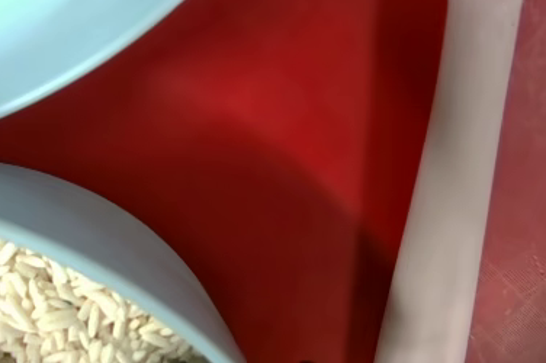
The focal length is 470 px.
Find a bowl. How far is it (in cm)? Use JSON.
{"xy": [6, 201], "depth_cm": 6.7}
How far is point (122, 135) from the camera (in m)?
0.09
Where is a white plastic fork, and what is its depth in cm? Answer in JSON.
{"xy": [432, 295], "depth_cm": 10.0}
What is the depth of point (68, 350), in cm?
8.5
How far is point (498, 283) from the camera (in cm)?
11.0
